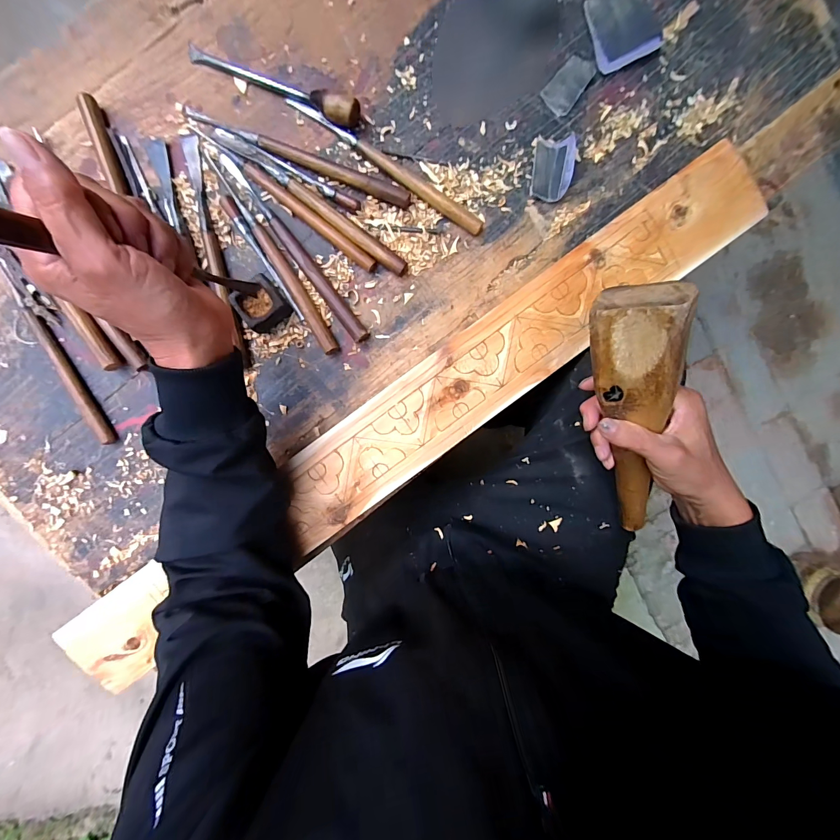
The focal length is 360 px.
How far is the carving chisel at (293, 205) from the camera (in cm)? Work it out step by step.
Edges: (193, 129), (374, 270)
Real span ~ 25.1 cm
Apparent span = sqrt((374 - 193)**2 + (270 - 129)**2) = 229 px
Distance from the camera = focal length * real span / apparent span = 360 * 25.1 / 229 = 39.5 cm
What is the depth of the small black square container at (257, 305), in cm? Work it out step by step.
Edges: (256, 276), (287, 319)
Real span ~ 5.8 cm
Apparent span = sqrt((287 - 256)**2 + (319 - 276)**2) = 53 px
Distance from the camera = focal length * real span / apparent span = 360 * 5.8 / 53 = 39.4 cm
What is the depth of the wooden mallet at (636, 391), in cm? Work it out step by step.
Edges: (666, 281), (625, 529)
Real span ~ 23.5 cm
Apparent span = sqrt((666 - 625)**2 + (529 - 281)**2) = 251 px
Distance from the camera = focal length * real span / apparent span = 360 * 23.5 / 251 = 33.7 cm
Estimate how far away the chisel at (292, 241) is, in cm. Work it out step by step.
Edges: (214, 145), (363, 341)
Real span ~ 27.2 cm
Apparent span = sqrt((363 - 214)**2 + (341 - 145)**2) = 246 px
Distance from the camera = focal length * real span / apparent span = 360 * 27.2 / 246 = 39.8 cm
